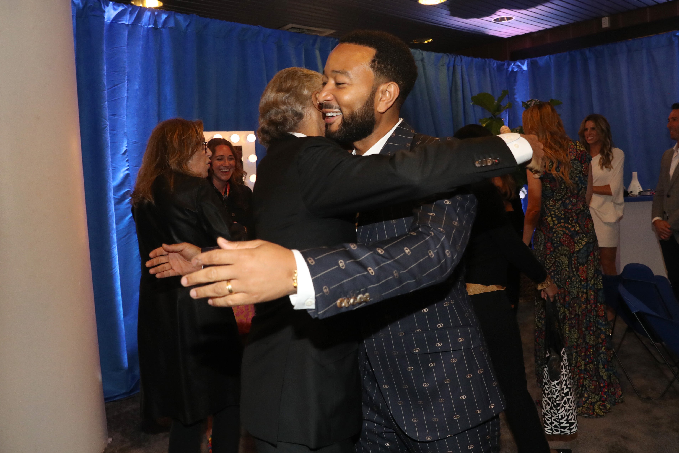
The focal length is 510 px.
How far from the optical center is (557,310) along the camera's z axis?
8.89 ft

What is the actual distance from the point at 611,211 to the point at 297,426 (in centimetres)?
449

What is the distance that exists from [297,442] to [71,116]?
6.96 feet

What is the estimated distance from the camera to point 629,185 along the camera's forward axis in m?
6.21

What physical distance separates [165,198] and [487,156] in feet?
5.46

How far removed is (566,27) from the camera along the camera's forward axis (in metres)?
6.62

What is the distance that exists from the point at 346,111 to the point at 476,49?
6899 mm

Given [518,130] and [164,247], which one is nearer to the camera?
[164,247]

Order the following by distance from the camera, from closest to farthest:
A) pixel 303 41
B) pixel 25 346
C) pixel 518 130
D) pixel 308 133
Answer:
pixel 308 133, pixel 25 346, pixel 303 41, pixel 518 130

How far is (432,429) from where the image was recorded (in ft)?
4.17

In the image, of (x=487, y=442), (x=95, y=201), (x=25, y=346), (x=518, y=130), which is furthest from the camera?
(x=518, y=130)

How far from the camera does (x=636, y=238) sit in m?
5.61

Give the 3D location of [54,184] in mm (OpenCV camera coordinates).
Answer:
(-1335, -196, 2379)

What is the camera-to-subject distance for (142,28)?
3.90 meters

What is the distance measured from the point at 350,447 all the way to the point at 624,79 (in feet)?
20.6

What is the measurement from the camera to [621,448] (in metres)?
2.69

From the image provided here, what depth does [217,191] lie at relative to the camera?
298 cm

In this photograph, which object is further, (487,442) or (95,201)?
(95,201)

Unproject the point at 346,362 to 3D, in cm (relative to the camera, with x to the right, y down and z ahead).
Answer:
(2, 37, 139)

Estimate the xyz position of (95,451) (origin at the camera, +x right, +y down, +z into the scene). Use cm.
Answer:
(-129, 118, 267)

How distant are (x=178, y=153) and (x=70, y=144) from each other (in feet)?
2.03

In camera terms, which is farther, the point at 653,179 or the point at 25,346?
the point at 653,179

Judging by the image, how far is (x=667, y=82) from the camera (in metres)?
5.82
